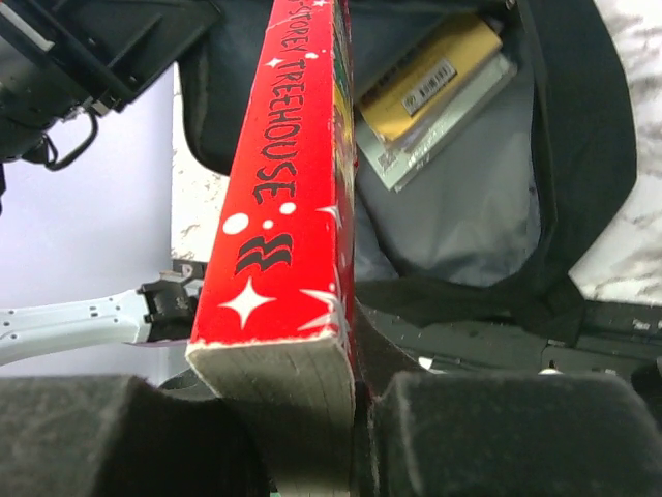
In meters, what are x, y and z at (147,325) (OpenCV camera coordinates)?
(-0.259, 0.102, 0.558)

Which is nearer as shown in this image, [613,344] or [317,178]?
[317,178]

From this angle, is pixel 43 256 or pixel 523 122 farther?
pixel 43 256

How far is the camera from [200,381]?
74 mm

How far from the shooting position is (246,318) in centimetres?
6.4

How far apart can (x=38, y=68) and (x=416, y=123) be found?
287 mm

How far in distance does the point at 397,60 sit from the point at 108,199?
70.0 cm

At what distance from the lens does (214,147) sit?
0.297 metres

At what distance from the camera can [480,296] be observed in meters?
0.283

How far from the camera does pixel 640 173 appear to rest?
0.956 feet

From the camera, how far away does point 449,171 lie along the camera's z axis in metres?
0.388

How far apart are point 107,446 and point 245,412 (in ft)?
0.125

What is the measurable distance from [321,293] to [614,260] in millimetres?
320

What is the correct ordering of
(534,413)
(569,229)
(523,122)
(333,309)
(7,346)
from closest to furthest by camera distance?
(534,413) < (333,309) < (569,229) < (523,122) < (7,346)

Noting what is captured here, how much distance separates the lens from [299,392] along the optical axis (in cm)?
6.8

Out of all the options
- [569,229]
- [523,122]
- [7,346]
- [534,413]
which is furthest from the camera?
[7,346]

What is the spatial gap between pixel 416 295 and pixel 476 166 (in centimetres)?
14.3

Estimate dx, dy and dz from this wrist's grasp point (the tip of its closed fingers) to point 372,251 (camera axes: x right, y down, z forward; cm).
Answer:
(4.6, -2.0, 27.6)

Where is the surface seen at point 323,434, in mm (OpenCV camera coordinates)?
(-2, 35, 77)

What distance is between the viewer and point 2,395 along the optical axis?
33 mm

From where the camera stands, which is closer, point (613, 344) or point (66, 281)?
point (613, 344)

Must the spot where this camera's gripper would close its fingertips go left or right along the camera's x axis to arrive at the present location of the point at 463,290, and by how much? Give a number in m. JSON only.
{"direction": "right", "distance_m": 0.094}

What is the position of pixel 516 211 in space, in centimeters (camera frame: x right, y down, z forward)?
(15.8, -3.4, 34.9)

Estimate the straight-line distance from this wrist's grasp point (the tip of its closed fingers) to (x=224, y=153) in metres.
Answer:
0.192

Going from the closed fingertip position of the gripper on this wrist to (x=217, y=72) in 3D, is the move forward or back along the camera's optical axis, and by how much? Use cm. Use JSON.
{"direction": "forward", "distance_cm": 12.4}

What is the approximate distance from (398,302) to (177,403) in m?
0.305

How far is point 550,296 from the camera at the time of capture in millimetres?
332
